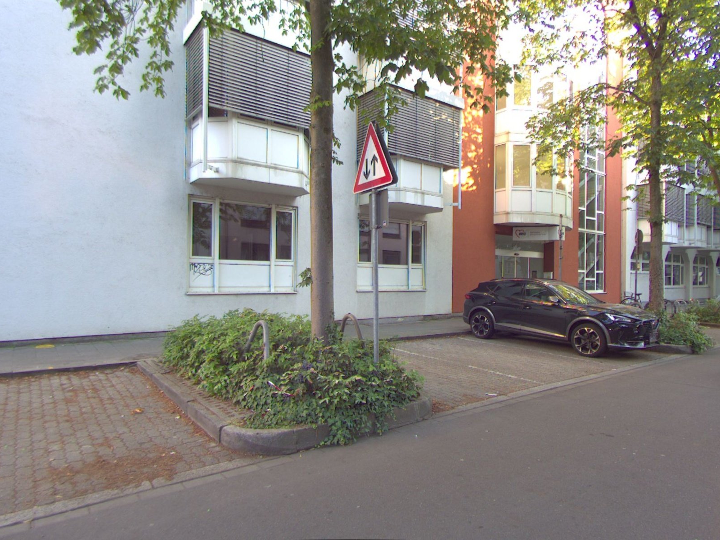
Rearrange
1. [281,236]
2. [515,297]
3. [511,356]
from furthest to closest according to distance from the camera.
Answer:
[281,236]
[515,297]
[511,356]

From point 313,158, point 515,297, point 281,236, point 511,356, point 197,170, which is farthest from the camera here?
point 281,236

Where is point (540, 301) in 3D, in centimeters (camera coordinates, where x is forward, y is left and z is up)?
(999, -405, -68)

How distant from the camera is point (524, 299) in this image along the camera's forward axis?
410 inches

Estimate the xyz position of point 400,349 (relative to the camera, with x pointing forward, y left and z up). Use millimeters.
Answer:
(9009, -818, -1548)

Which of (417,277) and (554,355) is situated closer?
(554,355)

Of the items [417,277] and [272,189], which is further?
[417,277]

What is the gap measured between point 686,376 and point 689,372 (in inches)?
18.0

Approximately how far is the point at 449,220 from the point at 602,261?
11797 millimetres

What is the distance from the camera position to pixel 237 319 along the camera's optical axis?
20.1ft

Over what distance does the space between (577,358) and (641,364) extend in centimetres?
103

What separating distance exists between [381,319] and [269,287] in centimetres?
375

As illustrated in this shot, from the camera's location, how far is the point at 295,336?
18.8ft

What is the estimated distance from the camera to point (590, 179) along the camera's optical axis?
24398 mm

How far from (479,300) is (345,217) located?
4176 mm

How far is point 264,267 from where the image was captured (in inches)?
431

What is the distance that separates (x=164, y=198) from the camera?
9.41 metres

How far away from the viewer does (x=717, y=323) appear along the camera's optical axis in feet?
49.1

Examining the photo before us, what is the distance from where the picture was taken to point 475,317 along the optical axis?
37.8 ft

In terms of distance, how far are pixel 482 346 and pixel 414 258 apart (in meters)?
6.63

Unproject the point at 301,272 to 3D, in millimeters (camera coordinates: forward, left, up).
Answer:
(5071, 667, -32)

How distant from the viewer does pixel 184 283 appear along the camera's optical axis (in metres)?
9.73

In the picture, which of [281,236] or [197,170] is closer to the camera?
[197,170]
